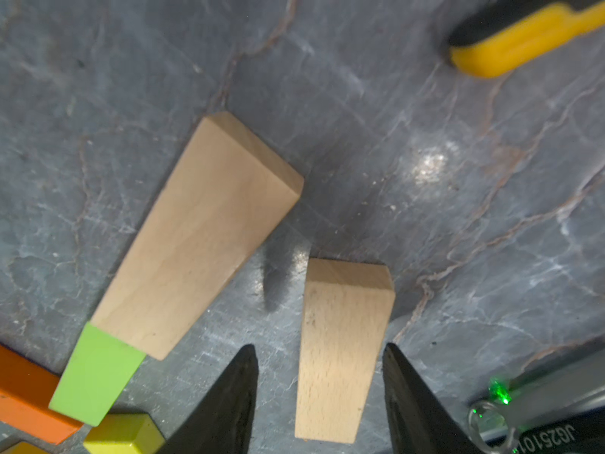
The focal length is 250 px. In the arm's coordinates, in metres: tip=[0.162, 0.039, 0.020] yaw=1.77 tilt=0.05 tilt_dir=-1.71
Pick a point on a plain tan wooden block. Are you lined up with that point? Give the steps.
Plain tan wooden block: at (341, 345)
Going straight down, the gripper lands at: (322, 356)
Gap right in the image ≈ 0.007 m
Gap up in the image ≈ 0.007 m
Image right, in the arm's axes = (cos(yaw), sin(yaw)) = (cos(1.77), sin(1.77)) = (-0.198, 0.980)
Image up, in the arm's axes = (-sin(yaw), cos(yaw)) = (-0.980, -0.198)
Move = gap right * image right + gap up * image up = 0.007 * (-0.198, 0.980) + 0.007 * (-0.980, -0.198) = (-0.008, 0.005) m
Target = tip + move = (0.162, 0.039) + (-0.008, 0.005) = (0.154, 0.044) m
Distance to move = sqrt((-0.008)^2 + 0.005^2) = 0.009 m
Lined up (within 0.02 m)? 0.009 < 0.02, so yes
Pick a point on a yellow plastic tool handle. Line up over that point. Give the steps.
Yellow plastic tool handle: at (515, 52)
Going straight down, the gripper lands at: (322, 356)
Gap right in the image ≈ 0.039 m
Gap up in the image ≈ 0.093 m
Image right, in the arm's axes = (cos(yaw), sin(yaw)) = (cos(1.77), sin(1.77)) = (-0.198, 0.980)
Image up, in the arm's axes = (-sin(yaw), cos(yaw)) = (-0.980, -0.198)
Move = gap right * image right + gap up * image up = 0.039 * (-0.198, 0.980) + 0.093 * (-0.980, -0.198) = (-0.099, 0.020) m
Target = tip + move = (0.162, 0.039) + (-0.099, 0.020) = (0.063, 0.059) m
Distance to move = sqrt((-0.099)^2 + 0.020^2) = 0.101 m
Lined up before the move (within 0.02 m)? 0.101 >= 0.02, so no
